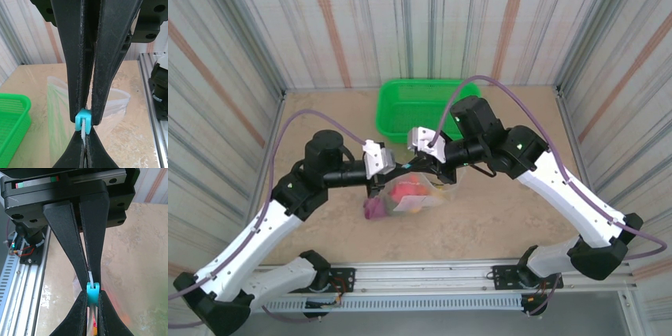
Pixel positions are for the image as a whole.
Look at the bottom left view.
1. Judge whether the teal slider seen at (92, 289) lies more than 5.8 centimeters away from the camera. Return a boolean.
True
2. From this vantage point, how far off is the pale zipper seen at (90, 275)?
Around 9.9 centimeters.
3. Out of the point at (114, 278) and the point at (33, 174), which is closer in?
The point at (33, 174).
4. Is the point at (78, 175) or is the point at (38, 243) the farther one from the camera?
The point at (38, 243).
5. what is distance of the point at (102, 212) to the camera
Around 9.5 centimeters.
